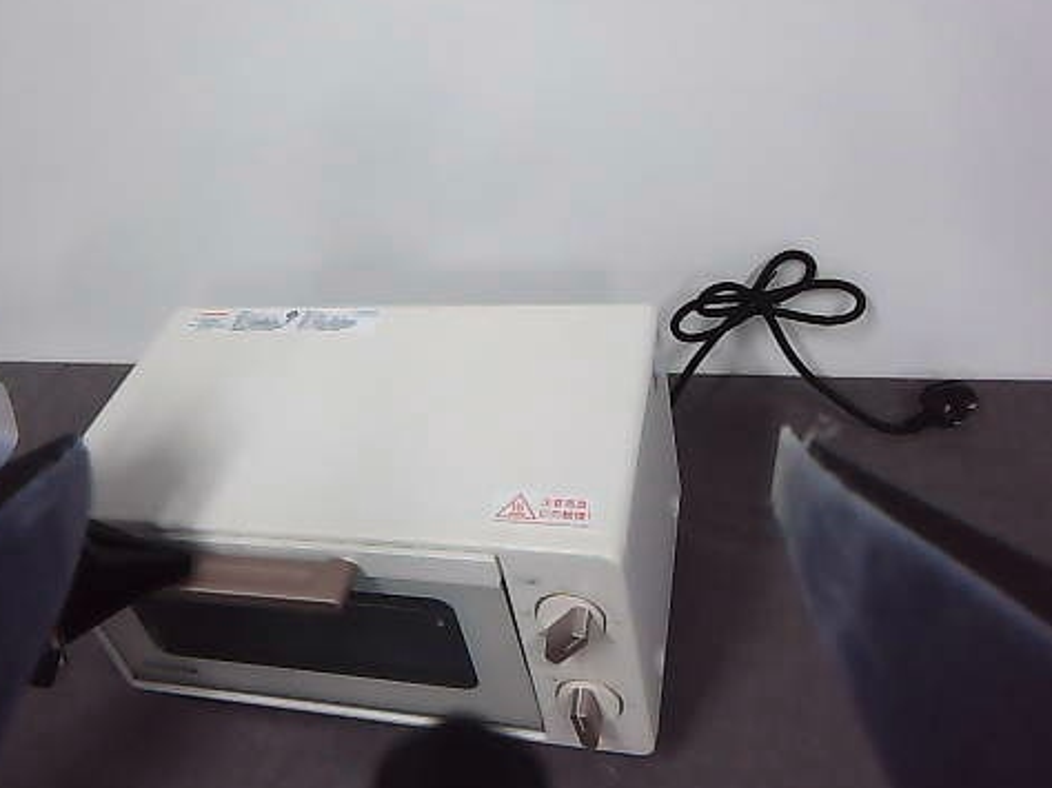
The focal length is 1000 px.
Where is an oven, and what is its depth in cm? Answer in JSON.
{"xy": [387, 405], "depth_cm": 60.9}
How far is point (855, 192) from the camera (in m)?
0.742
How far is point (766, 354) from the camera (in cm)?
85.3
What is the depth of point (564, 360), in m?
0.612
